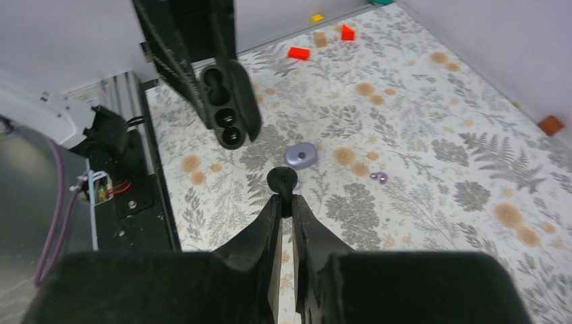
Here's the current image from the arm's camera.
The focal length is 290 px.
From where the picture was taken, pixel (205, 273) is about 0.03m away.
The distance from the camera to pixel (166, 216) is 0.53m.
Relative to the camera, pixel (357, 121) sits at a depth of 0.60m.
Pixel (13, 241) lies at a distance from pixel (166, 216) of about 0.29m.
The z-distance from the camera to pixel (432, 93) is 0.62m.
